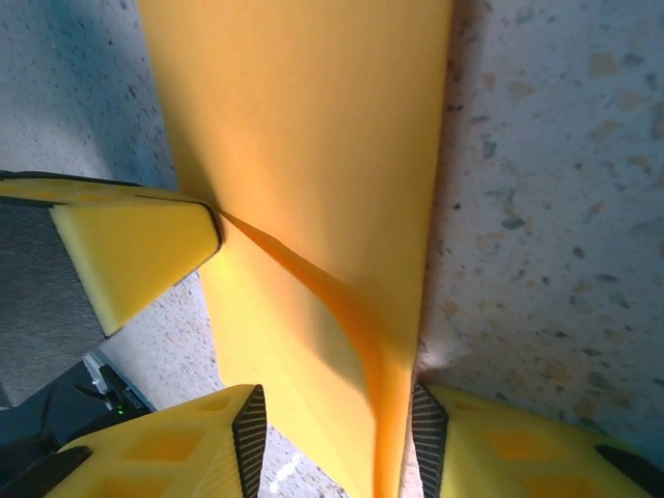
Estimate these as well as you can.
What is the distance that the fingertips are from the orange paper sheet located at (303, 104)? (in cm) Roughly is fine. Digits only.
7

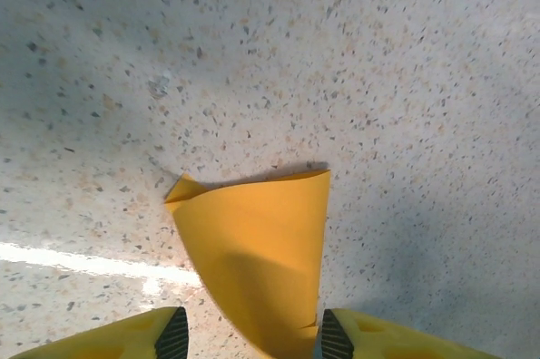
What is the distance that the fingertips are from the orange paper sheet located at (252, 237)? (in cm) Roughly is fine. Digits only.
8

